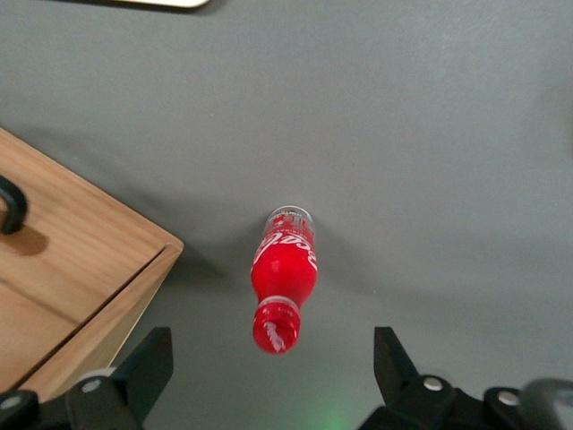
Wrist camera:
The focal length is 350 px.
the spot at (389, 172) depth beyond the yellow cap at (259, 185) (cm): not in view
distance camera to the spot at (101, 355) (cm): 26.1
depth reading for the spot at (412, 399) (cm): 8.8
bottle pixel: (285, 279)
